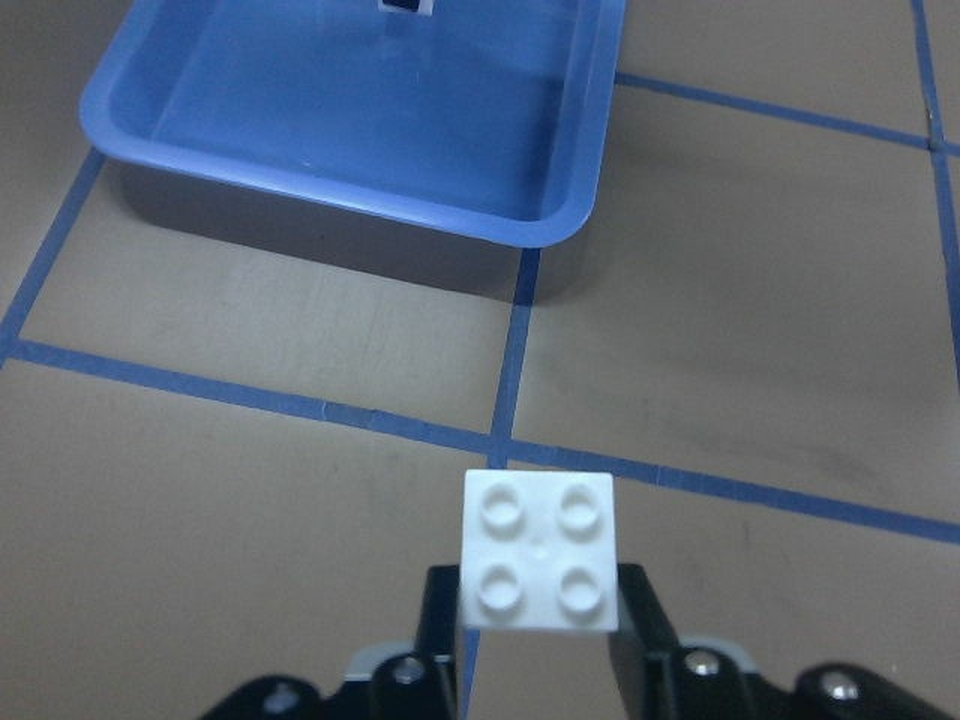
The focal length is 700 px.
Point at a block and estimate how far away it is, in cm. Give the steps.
Location: (537, 561)
Edge pixels: (538, 628), (541, 471)
Apparent span = sqrt((541 - 538)**2 + (628 - 471)**2) = 157 px
Real span ~ 3.1 cm
Distance = focal length * real span / apparent span = 700 * 3.1 / 157 = 13.8 cm
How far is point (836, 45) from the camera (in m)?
0.459
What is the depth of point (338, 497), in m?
0.313
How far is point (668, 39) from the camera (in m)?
0.447
